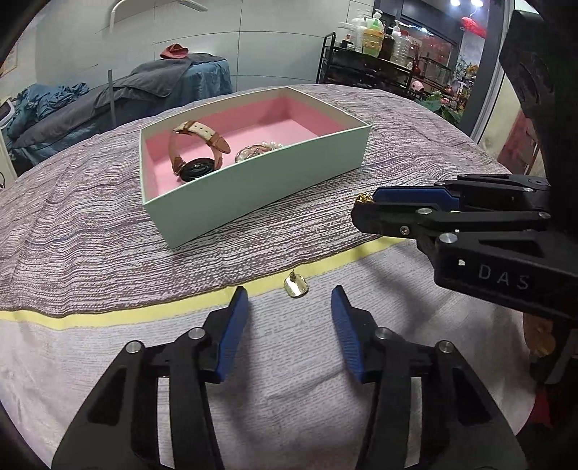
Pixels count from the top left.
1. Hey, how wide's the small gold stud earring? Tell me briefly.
roughly 0.6 inches
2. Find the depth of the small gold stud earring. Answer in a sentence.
Its depth is about 5.3 inches.
